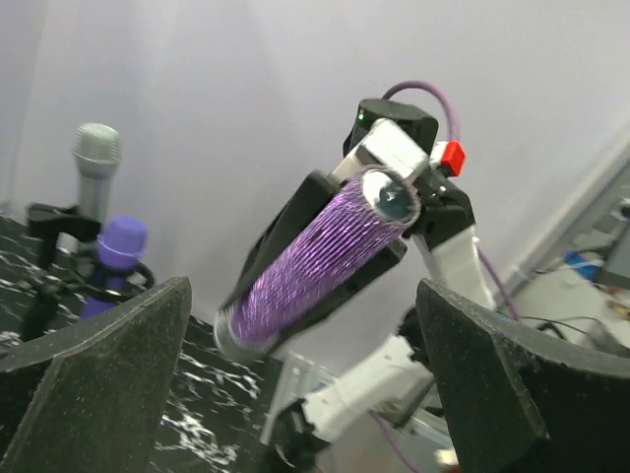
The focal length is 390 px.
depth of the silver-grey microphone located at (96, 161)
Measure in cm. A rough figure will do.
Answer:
In camera coordinates, the silver-grey microphone located at (96, 161) has a depth of 43 cm.
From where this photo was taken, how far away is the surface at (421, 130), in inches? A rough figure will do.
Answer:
In this image, the depth of the surface at (421, 130) is roughly 13 in.
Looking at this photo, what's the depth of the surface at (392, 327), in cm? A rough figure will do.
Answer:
The surface at (392, 327) is at a depth of 87 cm.
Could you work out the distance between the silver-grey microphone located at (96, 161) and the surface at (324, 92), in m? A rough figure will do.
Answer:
The distance of the silver-grey microphone located at (96, 161) from the surface at (324, 92) is about 0.41 m.
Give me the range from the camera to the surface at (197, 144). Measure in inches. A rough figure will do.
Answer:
The surface at (197, 144) has a depth from the camera of 30 in.
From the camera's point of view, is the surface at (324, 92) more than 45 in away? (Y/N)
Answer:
N
